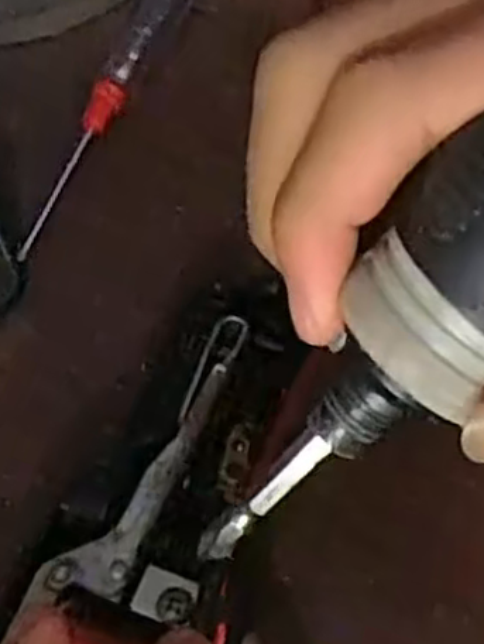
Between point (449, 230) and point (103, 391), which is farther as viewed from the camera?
point (103, 391)

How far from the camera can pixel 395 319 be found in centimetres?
15.3

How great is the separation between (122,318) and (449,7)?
0.12 m

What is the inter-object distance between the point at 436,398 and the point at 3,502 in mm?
131

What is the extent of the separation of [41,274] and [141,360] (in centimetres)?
4.4

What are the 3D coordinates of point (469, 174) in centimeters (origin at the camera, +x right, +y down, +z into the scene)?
(3.4, -2.2, 14.6)

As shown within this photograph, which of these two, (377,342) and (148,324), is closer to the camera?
(377,342)

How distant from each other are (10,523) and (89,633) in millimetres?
48

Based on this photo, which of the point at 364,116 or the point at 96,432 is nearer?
the point at 364,116

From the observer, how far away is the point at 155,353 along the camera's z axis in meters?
0.25

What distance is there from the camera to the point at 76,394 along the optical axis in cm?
25.1

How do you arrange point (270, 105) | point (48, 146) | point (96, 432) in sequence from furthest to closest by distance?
point (48, 146), point (96, 432), point (270, 105)

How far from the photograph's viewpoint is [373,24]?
16.5 cm

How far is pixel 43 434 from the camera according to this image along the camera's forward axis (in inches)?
9.77

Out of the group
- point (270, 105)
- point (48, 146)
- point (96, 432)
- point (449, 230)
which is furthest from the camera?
point (48, 146)

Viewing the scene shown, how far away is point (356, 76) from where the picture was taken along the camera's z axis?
0.15 meters

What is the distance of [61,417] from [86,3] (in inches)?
5.82

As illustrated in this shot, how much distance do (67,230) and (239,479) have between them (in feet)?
0.32

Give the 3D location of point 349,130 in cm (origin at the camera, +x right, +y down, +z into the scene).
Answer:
(1.7, -3.0, 15.3)

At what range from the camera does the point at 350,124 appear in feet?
0.50

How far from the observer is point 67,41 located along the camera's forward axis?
1.016 ft

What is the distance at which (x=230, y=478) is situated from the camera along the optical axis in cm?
22.0

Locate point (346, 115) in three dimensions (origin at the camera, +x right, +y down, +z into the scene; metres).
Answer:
(0.017, -0.033, 0.153)
